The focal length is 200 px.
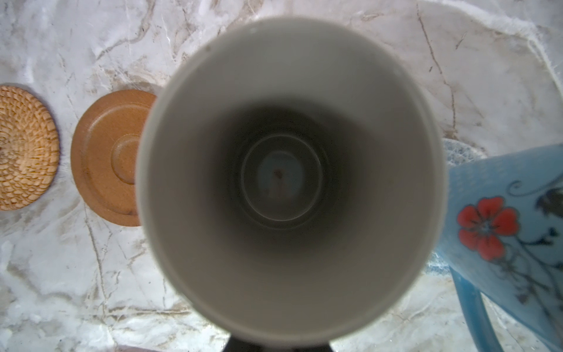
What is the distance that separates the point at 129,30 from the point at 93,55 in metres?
0.040

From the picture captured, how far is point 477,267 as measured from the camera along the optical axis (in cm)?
9.1

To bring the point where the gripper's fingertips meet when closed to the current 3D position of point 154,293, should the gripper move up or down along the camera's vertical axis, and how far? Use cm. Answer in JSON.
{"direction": "down", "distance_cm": 5.2}

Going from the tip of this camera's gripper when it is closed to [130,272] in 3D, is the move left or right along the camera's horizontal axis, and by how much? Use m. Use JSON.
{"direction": "left", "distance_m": 0.135}

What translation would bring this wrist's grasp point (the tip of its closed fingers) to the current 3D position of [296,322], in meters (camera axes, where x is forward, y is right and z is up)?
(-0.041, 0.006, 0.013)

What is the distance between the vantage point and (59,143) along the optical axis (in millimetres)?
183

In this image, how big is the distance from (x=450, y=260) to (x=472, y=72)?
148mm

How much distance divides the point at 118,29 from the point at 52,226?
0.183 meters

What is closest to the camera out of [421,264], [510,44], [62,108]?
[421,264]

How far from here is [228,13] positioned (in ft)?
0.568

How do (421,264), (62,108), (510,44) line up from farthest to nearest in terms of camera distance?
(62,108), (510,44), (421,264)

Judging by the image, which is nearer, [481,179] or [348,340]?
[481,179]

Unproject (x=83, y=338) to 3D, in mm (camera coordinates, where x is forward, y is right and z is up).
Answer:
(186, -184, -145)

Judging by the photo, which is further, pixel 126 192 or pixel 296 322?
pixel 126 192

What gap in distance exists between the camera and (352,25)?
0.167 meters

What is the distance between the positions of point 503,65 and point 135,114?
0.308 metres

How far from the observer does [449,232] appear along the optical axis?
4.22 inches

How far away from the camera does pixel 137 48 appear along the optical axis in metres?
0.178

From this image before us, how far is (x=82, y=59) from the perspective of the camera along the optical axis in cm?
18.1

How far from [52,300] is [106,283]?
2.25 inches

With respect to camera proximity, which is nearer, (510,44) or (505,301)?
(505,301)

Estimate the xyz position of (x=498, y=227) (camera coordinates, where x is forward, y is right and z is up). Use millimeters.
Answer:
(81, 91, -20)

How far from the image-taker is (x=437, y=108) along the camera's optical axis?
0.164m

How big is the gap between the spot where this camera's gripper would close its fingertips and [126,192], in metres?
0.157

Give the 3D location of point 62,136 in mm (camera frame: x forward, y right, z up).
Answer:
(184, -201, 33)

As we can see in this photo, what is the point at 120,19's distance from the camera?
7.04 inches

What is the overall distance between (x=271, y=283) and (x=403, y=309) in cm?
16.5
